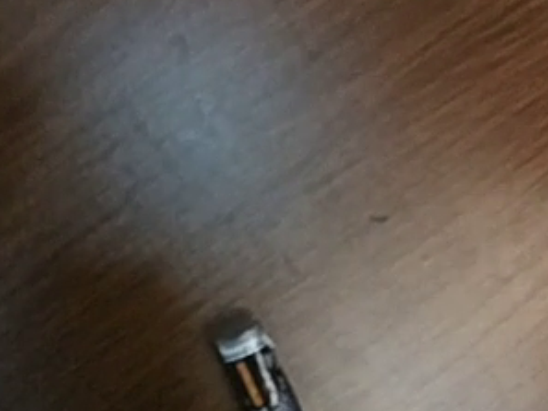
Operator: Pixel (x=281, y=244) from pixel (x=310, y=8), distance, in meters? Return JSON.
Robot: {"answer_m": 0.050}
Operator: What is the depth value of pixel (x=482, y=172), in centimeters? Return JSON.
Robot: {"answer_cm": 13.4}
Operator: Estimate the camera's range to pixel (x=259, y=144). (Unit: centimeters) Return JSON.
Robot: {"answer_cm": 12.5}
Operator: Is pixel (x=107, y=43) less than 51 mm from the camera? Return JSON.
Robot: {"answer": false}
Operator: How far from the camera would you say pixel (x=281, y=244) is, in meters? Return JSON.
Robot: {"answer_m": 0.125}
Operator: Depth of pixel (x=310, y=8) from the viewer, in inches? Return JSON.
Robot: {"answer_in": 5.1}
